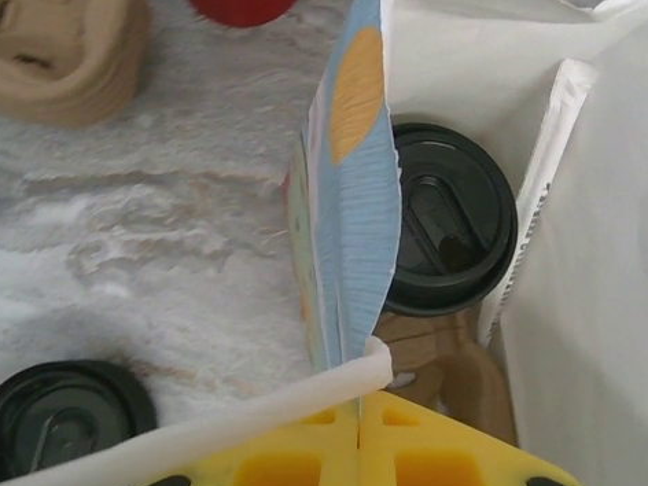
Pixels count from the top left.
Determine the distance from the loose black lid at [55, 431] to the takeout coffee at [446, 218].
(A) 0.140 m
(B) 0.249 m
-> B
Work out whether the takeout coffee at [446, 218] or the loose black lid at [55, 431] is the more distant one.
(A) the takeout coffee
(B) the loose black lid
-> B
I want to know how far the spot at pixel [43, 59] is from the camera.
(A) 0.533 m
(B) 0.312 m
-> B
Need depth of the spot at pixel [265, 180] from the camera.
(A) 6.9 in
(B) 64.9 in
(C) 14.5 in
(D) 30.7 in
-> C
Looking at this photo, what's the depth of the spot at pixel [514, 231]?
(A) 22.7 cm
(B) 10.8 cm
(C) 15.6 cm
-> A
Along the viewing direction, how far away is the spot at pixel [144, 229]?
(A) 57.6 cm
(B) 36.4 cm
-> B
